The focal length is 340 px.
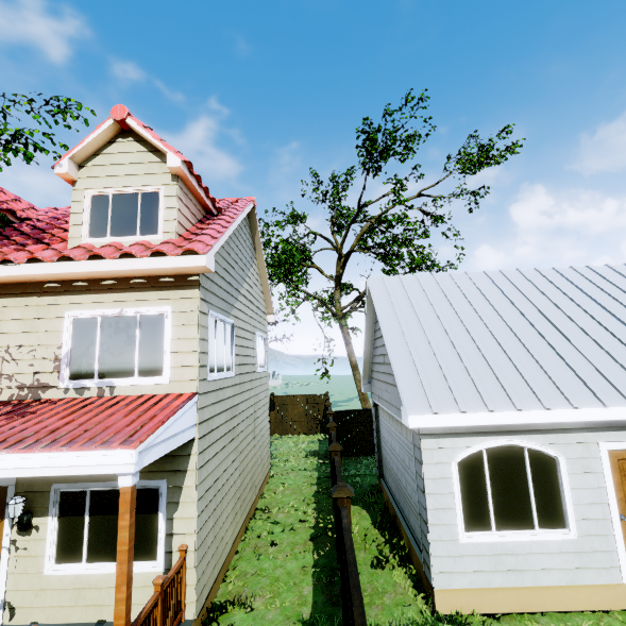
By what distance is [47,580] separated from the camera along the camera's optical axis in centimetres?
573

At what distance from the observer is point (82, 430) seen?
453cm

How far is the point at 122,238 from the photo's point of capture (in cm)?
654

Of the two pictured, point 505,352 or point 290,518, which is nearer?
point 505,352

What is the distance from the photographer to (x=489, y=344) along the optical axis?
283 inches

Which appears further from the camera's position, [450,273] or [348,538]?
[450,273]

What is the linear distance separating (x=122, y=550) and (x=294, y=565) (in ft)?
15.7

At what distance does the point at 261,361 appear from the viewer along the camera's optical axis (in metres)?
13.0

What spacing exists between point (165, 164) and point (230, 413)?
562cm

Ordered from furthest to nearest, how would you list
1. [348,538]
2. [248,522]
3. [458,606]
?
[248,522] > [458,606] > [348,538]

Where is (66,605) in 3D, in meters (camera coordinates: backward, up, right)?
(-5.67, -4.74, -4.01)

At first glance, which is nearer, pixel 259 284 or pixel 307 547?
pixel 307 547

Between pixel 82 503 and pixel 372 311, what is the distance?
315 inches

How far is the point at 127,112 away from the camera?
653cm

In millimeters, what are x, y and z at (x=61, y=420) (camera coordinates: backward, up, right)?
(-5033, -1569, -3694)

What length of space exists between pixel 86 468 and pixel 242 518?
5989 mm

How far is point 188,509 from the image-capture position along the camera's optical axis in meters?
5.82

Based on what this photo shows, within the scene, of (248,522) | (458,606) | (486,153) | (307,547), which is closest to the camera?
(458,606)

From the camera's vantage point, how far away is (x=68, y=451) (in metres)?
4.04

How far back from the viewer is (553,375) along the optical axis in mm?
6350

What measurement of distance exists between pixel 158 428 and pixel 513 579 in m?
6.35

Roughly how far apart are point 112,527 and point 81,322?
11.9 feet

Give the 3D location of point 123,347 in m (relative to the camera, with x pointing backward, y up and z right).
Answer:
(-6.29, -0.62, -3.49)
